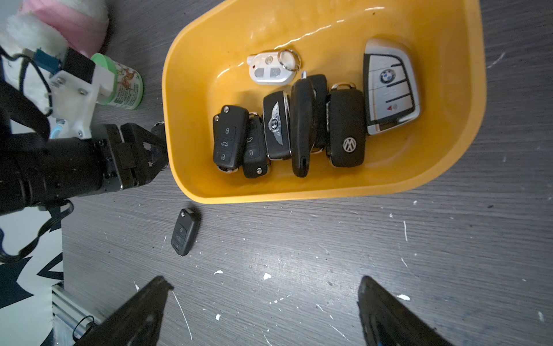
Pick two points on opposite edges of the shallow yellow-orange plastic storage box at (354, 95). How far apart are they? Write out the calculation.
Physical size ≈ 25.0 cm
Edge pixels: (163, 104), (486, 89)
Size in pixels = √((486 - 163)² + (104 - 89)²) = 323 px
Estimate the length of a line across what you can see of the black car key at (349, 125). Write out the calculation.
Physical size ≈ 3.2 cm
Edge pixels: (327, 125), (365, 125)
Size in pixels = 365 - 327 = 38 px
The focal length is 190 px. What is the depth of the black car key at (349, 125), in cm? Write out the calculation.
Depth = focal length · physical size / size in pixels = 190 · 3.2 / 38 = 16.0 cm
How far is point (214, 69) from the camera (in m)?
0.229
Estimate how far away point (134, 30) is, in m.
0.339
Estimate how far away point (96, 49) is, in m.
0.351
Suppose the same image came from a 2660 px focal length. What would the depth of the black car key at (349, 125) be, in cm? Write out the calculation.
Depth = focal length · physical size / size in pixels = 2660 · 3.2 / 38 = 224.0 cm
